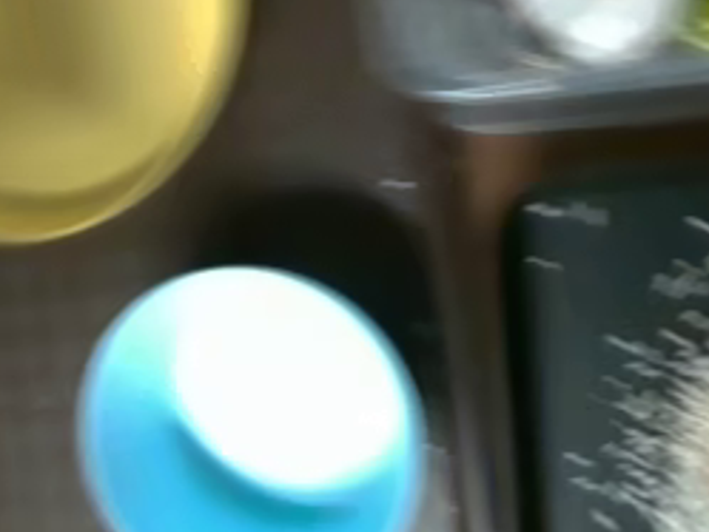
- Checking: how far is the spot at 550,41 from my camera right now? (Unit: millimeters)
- around 313 millimeters
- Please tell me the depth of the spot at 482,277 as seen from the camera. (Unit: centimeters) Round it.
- around 34 centimeters
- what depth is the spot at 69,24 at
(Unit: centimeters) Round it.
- around 37 centimeters
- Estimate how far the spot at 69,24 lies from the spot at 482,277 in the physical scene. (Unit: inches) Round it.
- around 8 inches
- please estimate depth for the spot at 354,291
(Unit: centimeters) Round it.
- around 35 centimeters
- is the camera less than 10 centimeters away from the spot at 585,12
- no
